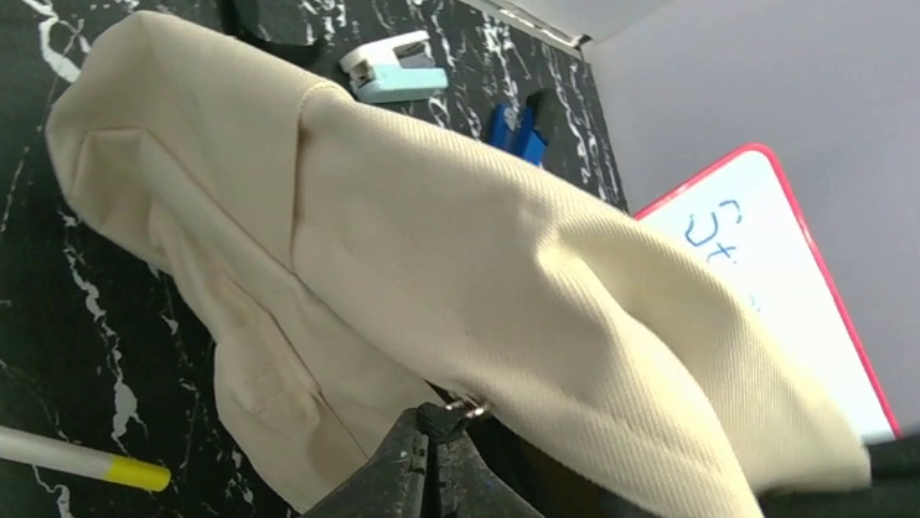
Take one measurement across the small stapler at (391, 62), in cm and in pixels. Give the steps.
Real size ≈ 4.6 cm
Opposite edges: (385, 40), (401, 99)
Size in the image = √((401 − 385)² + (99 − 40)²) = 61 px
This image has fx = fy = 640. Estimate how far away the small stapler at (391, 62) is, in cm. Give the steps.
Depth = focal length × real size ÷ size in the image = 640 × 4.6 ÷ 61 = 48.3 cm
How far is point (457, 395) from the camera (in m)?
0.150
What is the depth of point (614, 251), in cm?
14.8
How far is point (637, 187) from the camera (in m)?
0.902
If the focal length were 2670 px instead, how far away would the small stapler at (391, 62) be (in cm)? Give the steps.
Depth = focal length × real size ÷ size in the image = 2670 × 4.6 ÷ 61 = 201.3 cm
